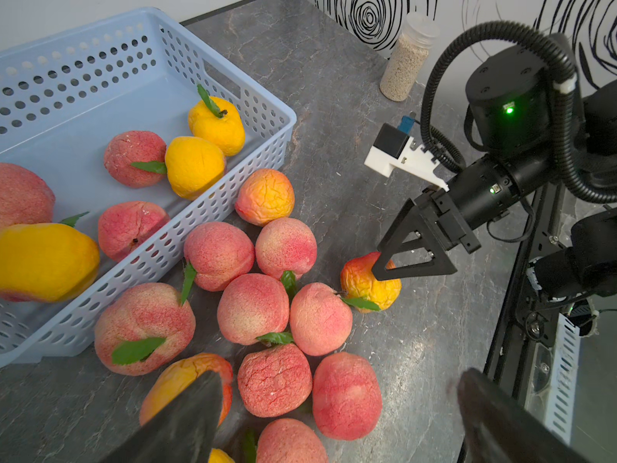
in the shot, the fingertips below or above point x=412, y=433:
above
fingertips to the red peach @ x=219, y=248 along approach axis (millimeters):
161
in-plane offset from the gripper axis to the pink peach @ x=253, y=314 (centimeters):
left 7.8, then down 8.0
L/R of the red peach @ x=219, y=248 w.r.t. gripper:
left
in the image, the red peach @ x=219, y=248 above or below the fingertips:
above
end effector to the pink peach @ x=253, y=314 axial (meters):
0.118
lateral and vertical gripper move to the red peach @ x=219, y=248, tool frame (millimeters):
left 119, then down 40
